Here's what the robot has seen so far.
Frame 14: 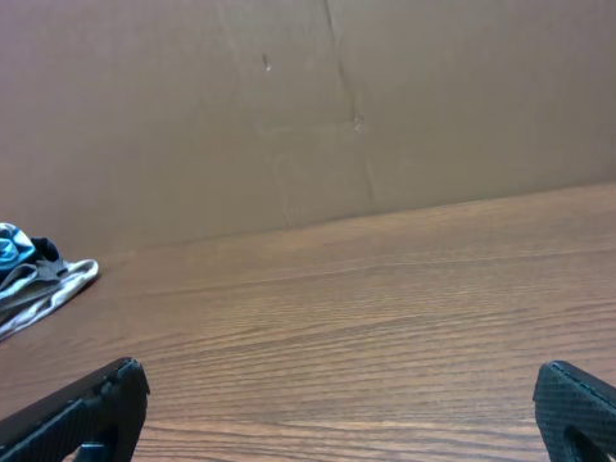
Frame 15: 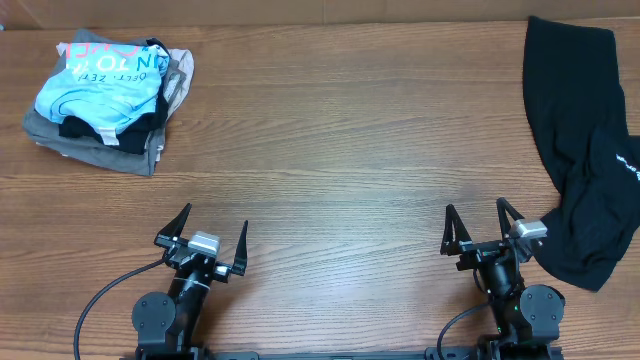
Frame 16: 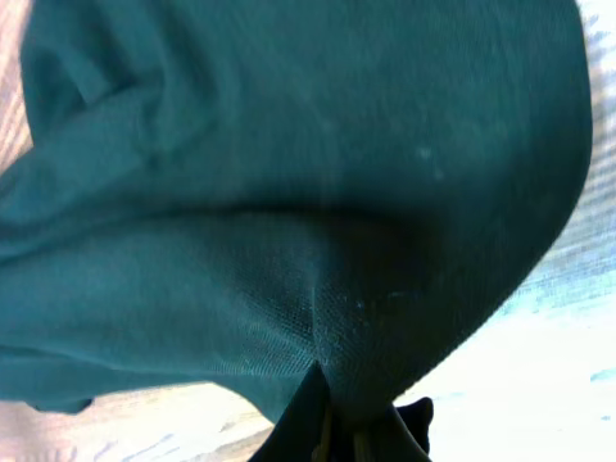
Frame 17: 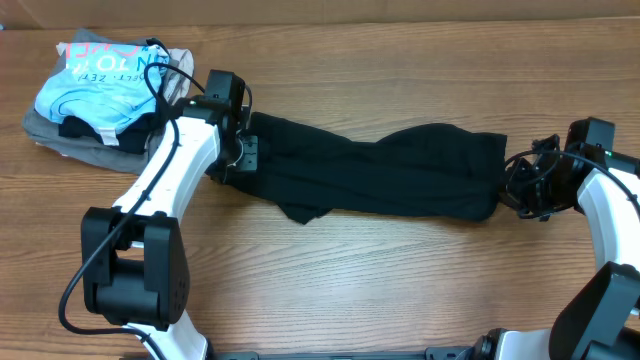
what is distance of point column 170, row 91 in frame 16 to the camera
7.8 in.
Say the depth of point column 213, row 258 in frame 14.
26.0 in.
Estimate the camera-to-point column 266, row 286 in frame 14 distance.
21.1 in.
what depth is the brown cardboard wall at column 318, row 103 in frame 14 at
23.2 in.
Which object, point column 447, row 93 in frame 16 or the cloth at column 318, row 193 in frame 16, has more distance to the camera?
The cloth at column 318, row 193 in frame 16.
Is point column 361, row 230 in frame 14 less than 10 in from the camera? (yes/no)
No.
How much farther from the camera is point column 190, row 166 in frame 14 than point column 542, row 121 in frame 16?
21.6 in.
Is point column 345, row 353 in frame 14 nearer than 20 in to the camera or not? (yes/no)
Yes.
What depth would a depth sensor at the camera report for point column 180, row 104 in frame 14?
25.0 in.
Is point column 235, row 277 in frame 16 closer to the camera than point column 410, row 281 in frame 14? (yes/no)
Yes.
